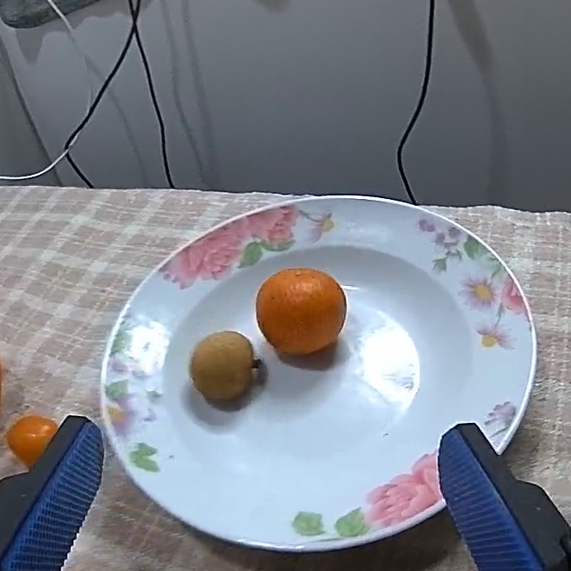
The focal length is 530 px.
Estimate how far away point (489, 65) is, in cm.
37.0
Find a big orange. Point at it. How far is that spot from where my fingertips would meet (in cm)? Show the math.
Where the fingertips would meet: at (271, 434), depth ≈ 12.9 cm
Big orange: at (303, 306), depth ≈ 22.0 cm
Ahead = object depth - fingertip depth = 22.0 - 12.9 = 9.1 cm
Right of the fingertips ≈ 1.4 cm
Down from the fingertips ≈ -2.9 cm
Total distance = √(ahead² + right² + down²) = √(9.1² + 1.4² + (-2.9)²) = 9.7 cm
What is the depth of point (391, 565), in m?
0.167
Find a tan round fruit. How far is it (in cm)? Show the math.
Pixel: (221, 360)
Opposite edges: (222, 332), (222, 400)
Size in the image = 400 - 332 = 68 px
True size ≈ 2.9 cm
Distance = focal length × true size / size in the image = 530 × 2.9 / 68 = 22.6 cm
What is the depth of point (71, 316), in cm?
29.8
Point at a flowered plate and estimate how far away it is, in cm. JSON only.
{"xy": [327, 453], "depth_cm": 20.1}
